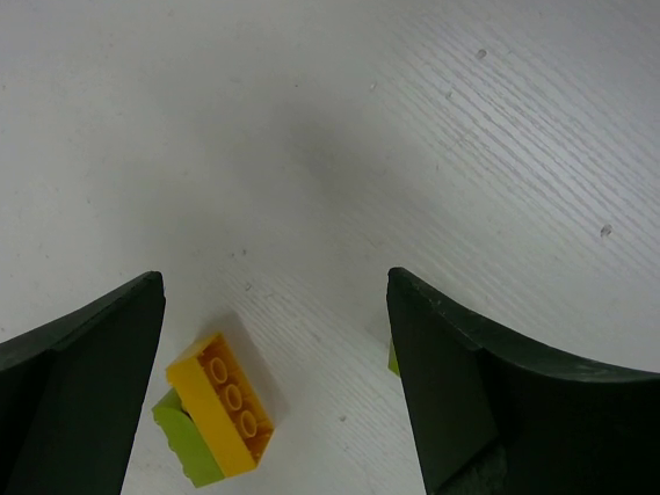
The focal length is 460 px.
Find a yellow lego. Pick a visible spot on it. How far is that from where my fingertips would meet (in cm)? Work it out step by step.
Where the fingertips would meet: pixel (274, 279), depth ≈ 14.9 cm
Yellow lego: pixel (208, 378), depth ≈ 22.7 cm
Forward = object depth − fingertip depth = 22.7 − 14.9 = 7.8 cm
Right of the fingertips ≈ -3.6 cm
Down from the fingertips ≈ 5.9 cm
Straight-line distance = √(forward² + right² + down²) = √(7.8² + (-3.6)² + 5.9²) = 10.4 cm
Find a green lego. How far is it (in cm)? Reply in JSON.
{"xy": [187, 442], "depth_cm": 23.0}
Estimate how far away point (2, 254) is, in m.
0.276
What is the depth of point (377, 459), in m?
0.239
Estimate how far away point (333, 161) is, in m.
0.216
